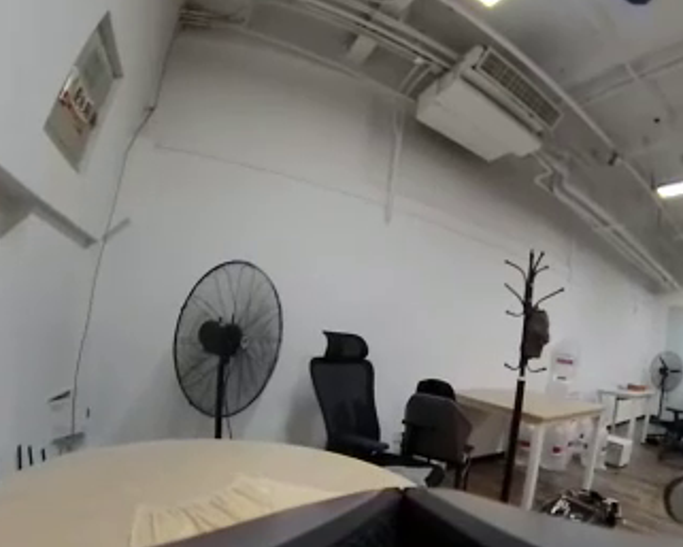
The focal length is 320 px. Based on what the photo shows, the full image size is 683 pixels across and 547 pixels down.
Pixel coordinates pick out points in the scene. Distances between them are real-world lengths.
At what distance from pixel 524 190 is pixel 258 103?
278.0 centimetres

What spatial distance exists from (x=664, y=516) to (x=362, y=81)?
4033 mm

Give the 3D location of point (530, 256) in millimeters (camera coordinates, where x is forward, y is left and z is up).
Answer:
(1728, -1126, 136)

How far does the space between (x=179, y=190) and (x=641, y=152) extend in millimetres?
4424

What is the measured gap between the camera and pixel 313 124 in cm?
234.8

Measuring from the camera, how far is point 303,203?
224.3cm

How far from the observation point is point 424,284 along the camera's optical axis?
2522 millimetres

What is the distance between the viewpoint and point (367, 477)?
723 millimetres

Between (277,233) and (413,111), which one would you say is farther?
(413,111)

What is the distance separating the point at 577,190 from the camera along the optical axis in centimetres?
266.8

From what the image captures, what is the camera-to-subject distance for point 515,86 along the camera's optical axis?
194.0cm

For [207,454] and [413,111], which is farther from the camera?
[413,111]

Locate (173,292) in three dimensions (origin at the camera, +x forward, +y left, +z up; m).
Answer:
(1.847, 0.986, -0.088)

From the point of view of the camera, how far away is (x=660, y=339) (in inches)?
172.60

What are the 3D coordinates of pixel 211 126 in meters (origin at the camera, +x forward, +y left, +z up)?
(2.074, 0.863, 0.968)

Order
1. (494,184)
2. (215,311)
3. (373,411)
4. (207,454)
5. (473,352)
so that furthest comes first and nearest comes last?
(494,184) > (473,352) > (373,411) > (215,311) > (207,454)

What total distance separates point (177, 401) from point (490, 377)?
2559 millimetres

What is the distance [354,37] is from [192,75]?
1.23 metres

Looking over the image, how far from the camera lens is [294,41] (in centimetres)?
222.5

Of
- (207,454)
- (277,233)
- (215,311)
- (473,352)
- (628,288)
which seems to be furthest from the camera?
(628,288)

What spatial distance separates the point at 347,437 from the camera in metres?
1.27

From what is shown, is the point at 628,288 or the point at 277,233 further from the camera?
the point at 628,288

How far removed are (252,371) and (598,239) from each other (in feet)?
16.24
